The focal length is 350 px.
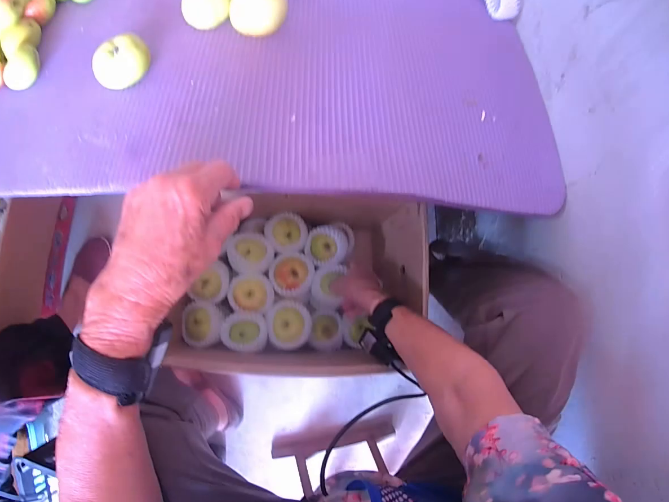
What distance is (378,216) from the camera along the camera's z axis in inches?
26.33

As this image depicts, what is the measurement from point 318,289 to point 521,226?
14.46 inches

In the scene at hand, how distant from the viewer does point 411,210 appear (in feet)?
1.826

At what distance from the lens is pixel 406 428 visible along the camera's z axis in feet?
2.306

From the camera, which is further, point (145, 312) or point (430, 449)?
point (430, 449)

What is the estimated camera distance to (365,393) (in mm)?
705

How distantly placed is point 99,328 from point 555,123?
1.847ft

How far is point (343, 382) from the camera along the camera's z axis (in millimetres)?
704

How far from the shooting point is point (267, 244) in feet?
2.057

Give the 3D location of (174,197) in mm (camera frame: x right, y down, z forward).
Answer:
(-100, -33, 198)

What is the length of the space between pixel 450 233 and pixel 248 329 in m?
0.473

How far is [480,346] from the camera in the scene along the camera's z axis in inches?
14.47

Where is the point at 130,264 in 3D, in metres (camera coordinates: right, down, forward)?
(-0.123, 0.009, 0.185)

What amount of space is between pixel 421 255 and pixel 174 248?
40.7cm

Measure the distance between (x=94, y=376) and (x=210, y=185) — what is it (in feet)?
0.485

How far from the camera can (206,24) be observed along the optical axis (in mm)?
328

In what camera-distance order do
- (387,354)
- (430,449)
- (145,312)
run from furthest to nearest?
(387,354)
(430,449)
(145,312)

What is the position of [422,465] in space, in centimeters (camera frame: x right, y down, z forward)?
(11.4, 27.0, 36.5)

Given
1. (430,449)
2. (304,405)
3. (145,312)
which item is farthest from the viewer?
(304,405)

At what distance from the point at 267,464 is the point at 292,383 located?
0.194 m

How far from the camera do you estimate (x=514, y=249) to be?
51.2 centimetres
